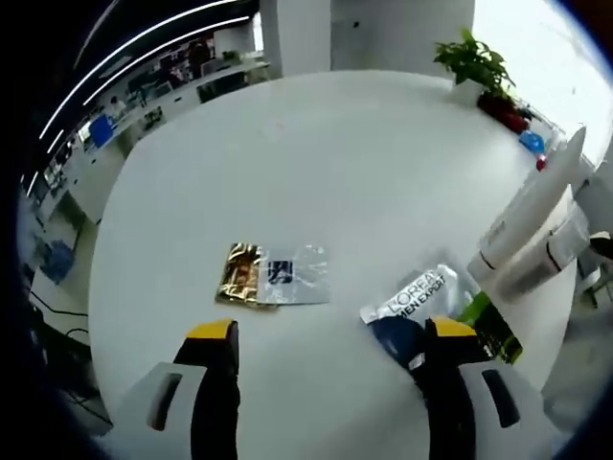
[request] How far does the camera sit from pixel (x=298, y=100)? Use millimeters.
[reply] 462 millimeters or so.
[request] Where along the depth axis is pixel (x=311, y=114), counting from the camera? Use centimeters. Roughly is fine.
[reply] Approximately 39 centimeters.
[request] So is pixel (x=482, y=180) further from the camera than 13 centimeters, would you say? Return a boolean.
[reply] True
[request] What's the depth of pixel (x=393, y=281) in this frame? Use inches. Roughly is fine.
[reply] Around 7 inches.
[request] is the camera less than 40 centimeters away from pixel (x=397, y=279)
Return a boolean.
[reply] True
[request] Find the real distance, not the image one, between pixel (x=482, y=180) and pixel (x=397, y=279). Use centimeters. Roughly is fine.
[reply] I'd say 26 centimeters.
